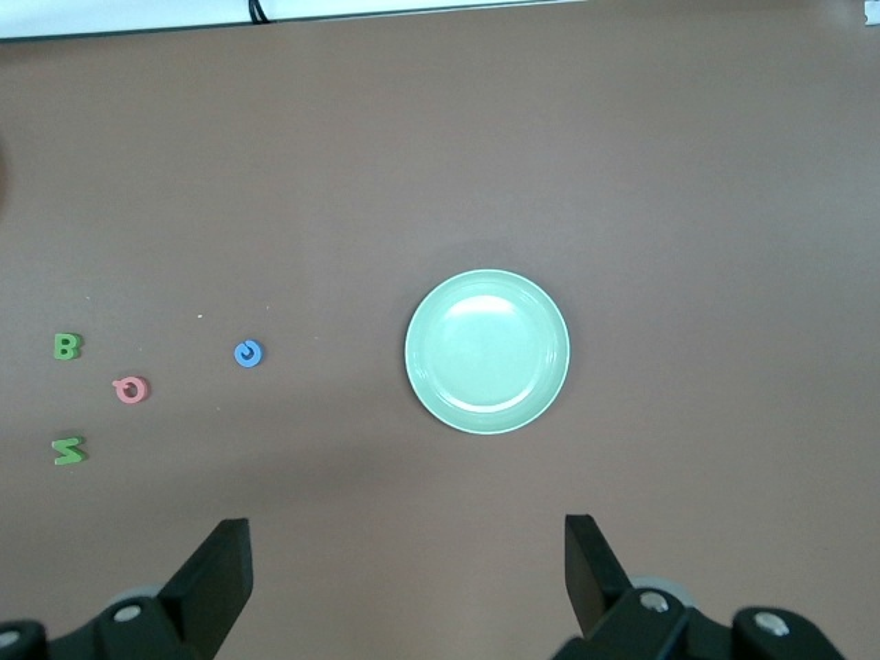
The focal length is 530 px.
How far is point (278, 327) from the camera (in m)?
0.645
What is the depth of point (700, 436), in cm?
67.5
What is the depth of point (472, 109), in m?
0.646
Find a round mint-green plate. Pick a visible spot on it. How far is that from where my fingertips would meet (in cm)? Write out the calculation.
Where the fingertips would meet: pixel (408, 525), depth ≈ 16.4 cm
Round mint-green plate: pixel (487, 349), depth ≈ 65.7 cm
Ahead = object depth − fingertip depth = 65.7 − 16.4 = 49.3 cm
Right of the fingertips ≈ 6.5 cm
Down from the fingertips ≈ -3.8 cm
Straight-line distance = √(ahead² + right² + down²) = √(49.3² + 6.5² + (-3.8)²) = 49.9 cm
